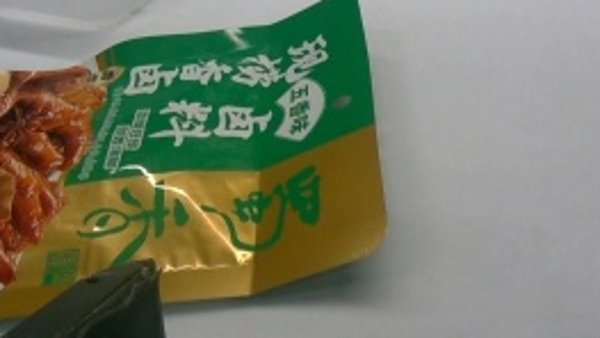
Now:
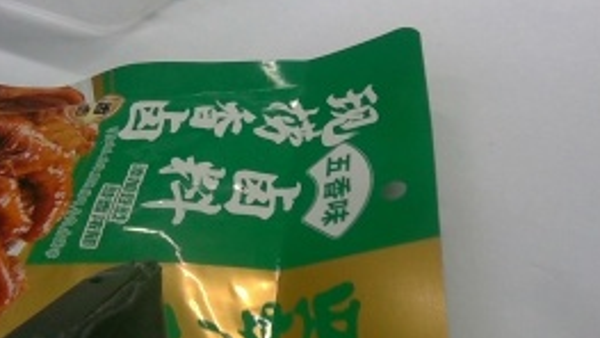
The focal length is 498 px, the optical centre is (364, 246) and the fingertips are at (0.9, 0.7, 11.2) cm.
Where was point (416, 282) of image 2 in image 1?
[359, 154]
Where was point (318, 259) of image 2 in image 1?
[288, 156]
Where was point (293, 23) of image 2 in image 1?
[254, 5]
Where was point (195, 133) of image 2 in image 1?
[185, 84]
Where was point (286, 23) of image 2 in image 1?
[249, 6]
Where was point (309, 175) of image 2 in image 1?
[278, 104]
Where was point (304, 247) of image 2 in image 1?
[277, 151]
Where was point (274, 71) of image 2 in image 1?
[243, 37]
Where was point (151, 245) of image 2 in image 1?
[160, 162]
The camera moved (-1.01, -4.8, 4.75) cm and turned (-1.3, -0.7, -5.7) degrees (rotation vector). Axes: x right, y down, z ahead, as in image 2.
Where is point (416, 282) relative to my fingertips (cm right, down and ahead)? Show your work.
Same point in image 1: (359, 154)
Lens distortion: small
Without the rotation = (359, 154) rotated by (1.3, 0.7, 5.7) degrees = (375, 143)
Shift in y = 143 - 282 = -139 px
Pixels from centre = 143 - 246 = -103 px
Depth = (focal length · move down - pixels from centre · move ahead) / shift = (498 · (-4.8) - (-103) · 4.75) / (-139) = (-2390.4 - (-489.25)) / (-139) = -1901.15 / (-139) = 13.7 cm
Right of the camera = (x - centre x) · depth / focal length = (416 - 364) · 13.7 / 498 = 1.4 cm
Down from the camera = (y - centre y) · depth / focal length = (282 - 246) · 13.7 / 498 = 1.0 cm
From the fingertips = (right, down, depth) - fingertips = (1.4, 1.0, 13.7) - (0.9, 0.7, 11.2) = (0.5, 0.3, 2.5) cm
Would closing now pinch that exact spot? no
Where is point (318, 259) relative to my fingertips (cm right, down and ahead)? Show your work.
Same point in image 1: (288, 156)
Lens distortion: small
Without the rotation = (288, 156) rotated by (1.3, 0.7, 5.7) degrees = (304, 138)
Shift in y = 138 - 259 = -121 px
Pixels from centre = 138 - 246 = -108 px
Depth = (focal length · move down - pixels from centre · move ahead) / shift = (498 · (-4.8) - (-108) · 4.75) / (-121) = (-2390.4 - (-513)) / (-121) = -1877.4 / (-121) = 15.5 cm
Right of the camera = (x - centre x) · depth / focal length = (318 - 364) · 15.5 / 498 = -1.4 cm
Down from the camera = (y - centre y) · depth / focal length = (259 - 246) · 15.5 / 498 = 0.4 cm
From the fingertips = (right, down, depth) - fingertips = (-1.4, 0.4, 15.5) - (0.9, 0.7, 11.2) = (-2.3, -0.3, 4.3) cm
Would closing now pinch that exact spot? no
